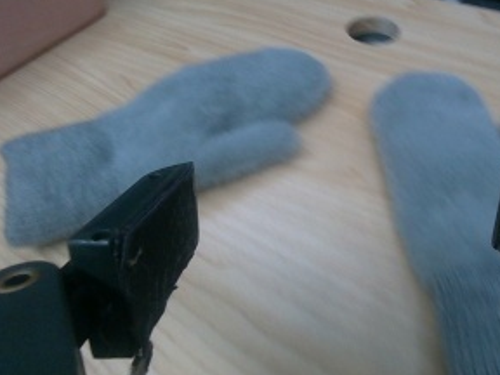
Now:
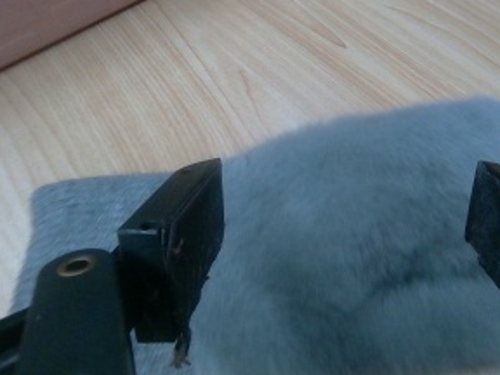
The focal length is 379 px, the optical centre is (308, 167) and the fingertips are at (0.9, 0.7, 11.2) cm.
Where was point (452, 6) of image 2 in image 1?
[252, 15]
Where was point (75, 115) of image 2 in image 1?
[10, 124]
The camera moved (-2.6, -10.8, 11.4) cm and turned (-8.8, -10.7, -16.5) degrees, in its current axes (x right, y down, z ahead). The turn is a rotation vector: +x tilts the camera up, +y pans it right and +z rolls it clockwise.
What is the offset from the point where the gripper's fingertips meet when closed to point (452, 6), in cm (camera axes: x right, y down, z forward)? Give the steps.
Same point in image 1: (252, 15)
Lens distortion: small
Without the rotation = (252, 15) rotated by (8.8, 10.7, 16.5) degrees = (379, -57)
Disparity in x = 379 - 452 = -73 px
Pixels from centre = 379 - 308 = 71 px
Depth = (focal length * move right - pixels from centre * move ahead) / disparity = (379 * (-2.6) - 71 * 11.4) / (-73) = (-985.4 - 809.4) / (-73) = -1794.8 / (-73) = 24.6 cm
Right of the camera ~ 9.4 cm
Down from the camera ~ -10.6 cm
From the fingertips = (right, down, depth) - fingertips = (9.4, -10.6, 24.6) - (0.9, 0.7, 11.2) = (8.5, -11.3, 13.4) cm
Would closing now pinch that exact spot? no
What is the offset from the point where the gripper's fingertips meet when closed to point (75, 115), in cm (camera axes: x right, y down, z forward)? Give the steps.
Same point in image 1: (10, 124)
Lens distortion: small
Without the rotation = (10, 124) rotated by (8.8, 10.7, 16.5) degrees = (130, 4)
Disparity in y = 4 - 115 = -111 px
Pixels from centre = 4 - 167 = -163 px
Depth = (focal length * move down - pixels from centre * move ahead) / disparity = (379 * (-10.8) - (-163) * 11.4) / (-111) = (-4093.2 - (-1858.2)) / (-111) = -2235 / (-111) = 20.1 cm
Right of the camera = (x - centre x) * depth / focal length = (75 - 308) * 20.1 / 379 = -12.4 cm
Down from the camera = (y - centre y) * depth / focal length = (115 - 167) * 20.1 / 379 = -2.8 cm
From the fingertips = (right, down, depth) - fingertips = (-12.4, -2.8, 20.1) - (0.9, 0.7, 11.2) = (-13.3, -3.5, 8.9) cm
Would closing now pinch that exact spot? no
